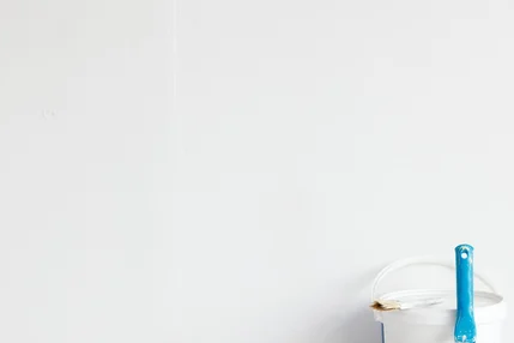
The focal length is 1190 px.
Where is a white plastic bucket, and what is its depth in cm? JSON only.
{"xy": [436, 342], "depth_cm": 181.9}
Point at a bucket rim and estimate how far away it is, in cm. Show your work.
Position in the image: (440, 310)
Opposite edges: (374, 311), (506, 307)
Size in the image = sqrt((506 - 374)^2 + (311 - 307)^2) = 132 px
True size ≈ 20.2 cm
Distance from the camera = focal length * true size / size in the image = 1190 * 20.2 / 132 = 182.1 cm
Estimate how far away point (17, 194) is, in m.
1.994
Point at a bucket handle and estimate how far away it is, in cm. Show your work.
Position in the image: (418, 262)
Opposite edges: (376, 275), (490, 282)
Size in the image = sqrt((490 - 376)^2 + (282 - 275)^2) = 114 px
True size ≈ 19.0 cm
Distance from the camera = focal length * true size / size in the image = 1190 * 19.0 / 114 = 198.3 cm
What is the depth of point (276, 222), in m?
1.995
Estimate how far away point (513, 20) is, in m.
1.965
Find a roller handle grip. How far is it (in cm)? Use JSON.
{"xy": [465, 296], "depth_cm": 179.8}
